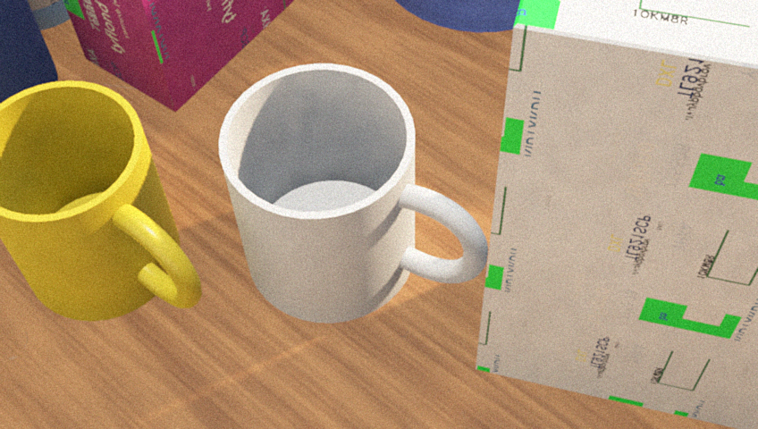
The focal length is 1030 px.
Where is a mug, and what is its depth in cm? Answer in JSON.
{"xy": [94, 239], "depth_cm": 40.8}
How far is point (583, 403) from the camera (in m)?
0.428
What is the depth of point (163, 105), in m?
0.525
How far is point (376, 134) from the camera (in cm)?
44.8
